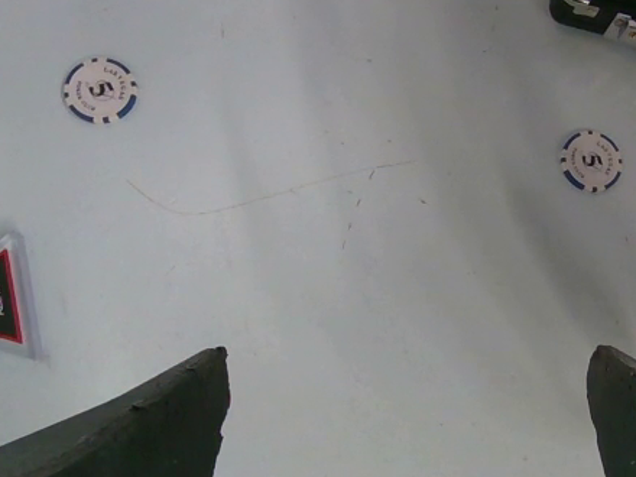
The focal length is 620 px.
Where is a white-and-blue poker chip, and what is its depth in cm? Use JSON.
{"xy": [99, 86], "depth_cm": 35.9}
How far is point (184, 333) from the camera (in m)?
0.343
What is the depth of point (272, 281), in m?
0.354
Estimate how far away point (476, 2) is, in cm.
40.2
